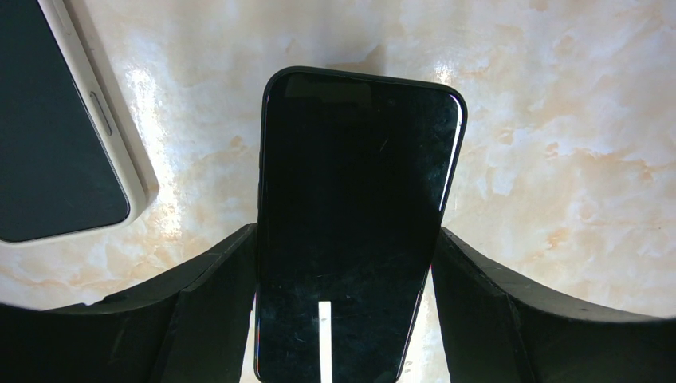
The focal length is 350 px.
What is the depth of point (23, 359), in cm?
4.2
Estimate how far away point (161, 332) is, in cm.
6.7
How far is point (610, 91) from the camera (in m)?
0.18
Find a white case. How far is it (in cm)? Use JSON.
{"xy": [111, 140], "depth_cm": 15.2}
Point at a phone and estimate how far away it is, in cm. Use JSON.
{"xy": [362, 132], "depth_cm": 12.0}
